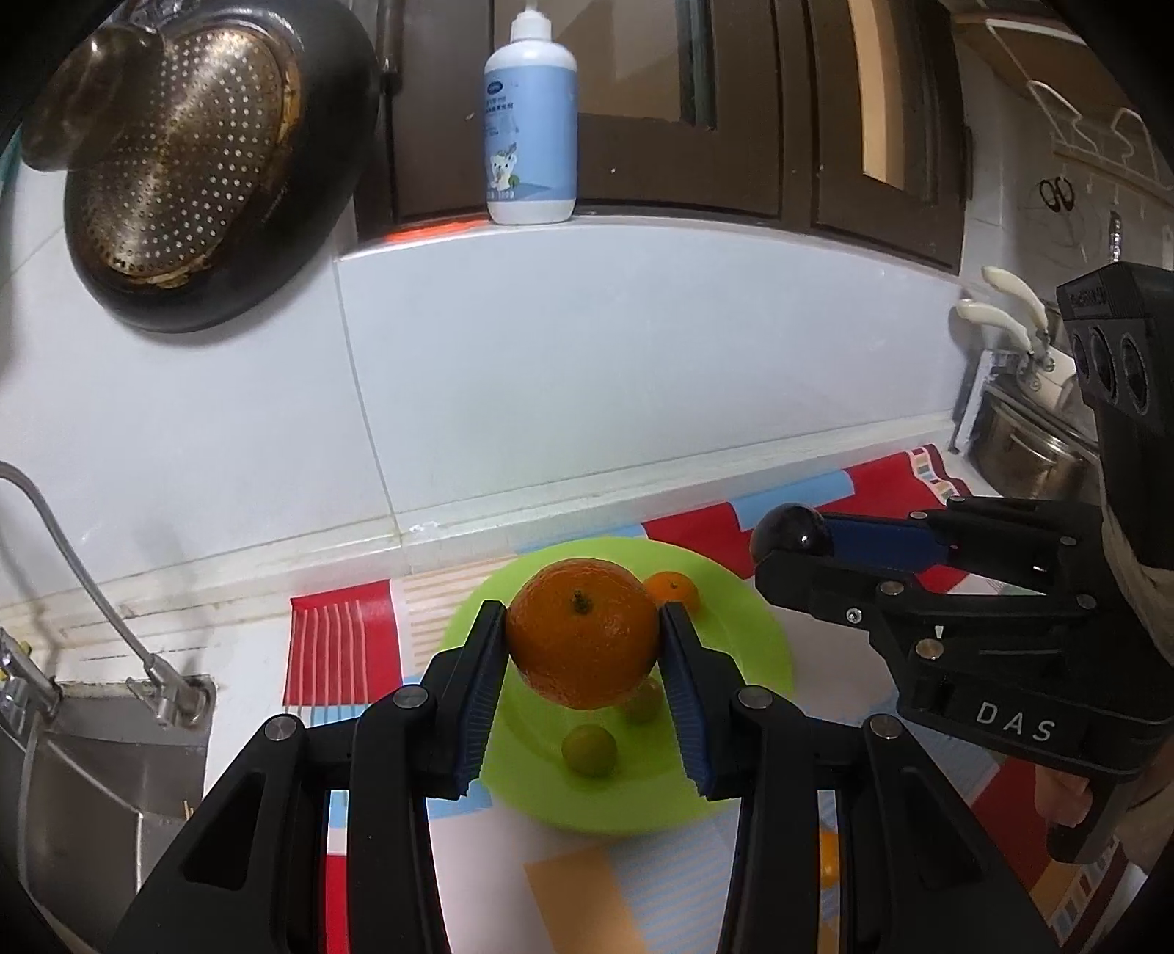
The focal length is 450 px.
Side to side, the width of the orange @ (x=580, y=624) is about 1.4 inches.
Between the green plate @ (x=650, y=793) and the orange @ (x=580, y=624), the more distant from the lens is the green plate.
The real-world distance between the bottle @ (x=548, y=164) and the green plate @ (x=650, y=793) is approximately 14.1 inches.
